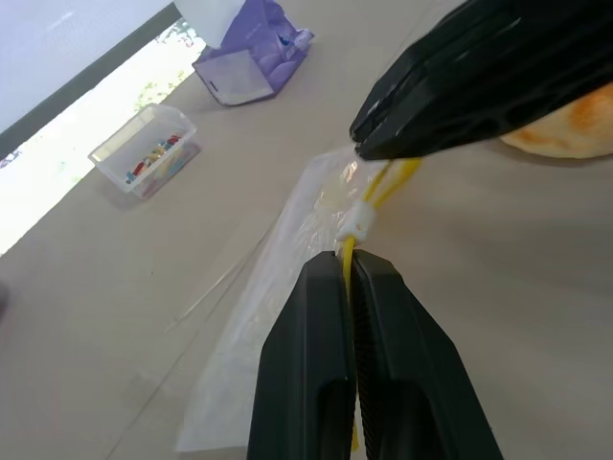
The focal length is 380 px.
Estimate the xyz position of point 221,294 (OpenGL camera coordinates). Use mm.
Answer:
(-56, -41, -245)

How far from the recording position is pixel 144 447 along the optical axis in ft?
0.641

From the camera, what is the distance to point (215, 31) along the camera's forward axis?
378mm

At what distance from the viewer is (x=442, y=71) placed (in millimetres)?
81

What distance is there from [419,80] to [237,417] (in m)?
0.169

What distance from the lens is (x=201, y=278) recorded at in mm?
264

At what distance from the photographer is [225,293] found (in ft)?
0.799

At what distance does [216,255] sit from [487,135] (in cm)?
21.6

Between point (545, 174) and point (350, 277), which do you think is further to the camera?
point (545, 174)

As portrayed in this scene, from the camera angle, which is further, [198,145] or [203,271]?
[198,145]

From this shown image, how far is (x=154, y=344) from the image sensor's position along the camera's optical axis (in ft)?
0.793

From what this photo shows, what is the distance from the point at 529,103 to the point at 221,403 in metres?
0.184

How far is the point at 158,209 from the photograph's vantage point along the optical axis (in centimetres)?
36.2

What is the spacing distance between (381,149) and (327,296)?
0.046 m

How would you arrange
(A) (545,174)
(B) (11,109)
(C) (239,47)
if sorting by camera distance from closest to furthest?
(A) (545,174) → (C) (239,47) → (B) (11,109)

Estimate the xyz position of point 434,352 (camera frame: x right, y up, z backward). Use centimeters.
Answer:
(2.1, -2.0, -6.3)

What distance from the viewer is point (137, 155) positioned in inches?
16.28

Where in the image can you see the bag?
(278, 287)
